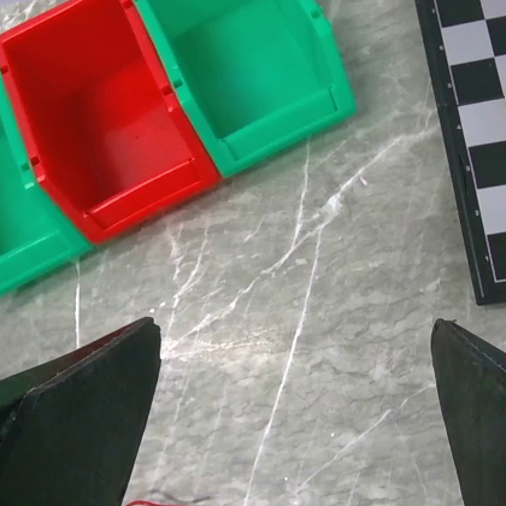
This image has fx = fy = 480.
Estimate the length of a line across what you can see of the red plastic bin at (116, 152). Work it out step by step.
Actual span ≈ 18.2 cm
Edge pixels: (46, 13), (147, 216)
Span in the image = √((147 - 46)² + (216 - 13)²) = 227 px
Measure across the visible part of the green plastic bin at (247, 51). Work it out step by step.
Actual span ≈ 12.0 cm
Edge pixels: (172, 83), (323, 15)
Span in the image = √((323 - 172)² + (83 - 15)²) = 166 px
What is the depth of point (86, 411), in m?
0.10
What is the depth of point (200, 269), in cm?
39.9
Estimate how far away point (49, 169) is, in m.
0.36
